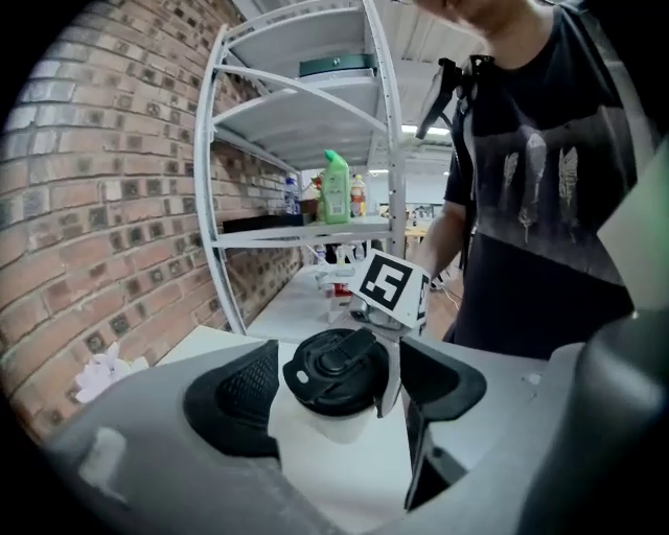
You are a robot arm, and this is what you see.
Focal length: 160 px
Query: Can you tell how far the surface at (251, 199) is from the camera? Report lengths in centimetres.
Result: Its depth is about 73.0 cm.
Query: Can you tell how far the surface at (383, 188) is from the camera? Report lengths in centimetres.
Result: Its depth is about 425.9 cm.
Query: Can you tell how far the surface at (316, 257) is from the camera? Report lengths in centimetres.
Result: Its depth is about 145.0 cm.
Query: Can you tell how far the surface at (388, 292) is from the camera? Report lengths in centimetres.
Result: Its depth is about 16.4 cm.
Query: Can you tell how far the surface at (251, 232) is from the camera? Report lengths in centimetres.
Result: Its depth is about 46.8 cm.
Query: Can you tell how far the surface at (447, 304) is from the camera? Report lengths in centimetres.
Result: Its depth is about 167.7 cm.
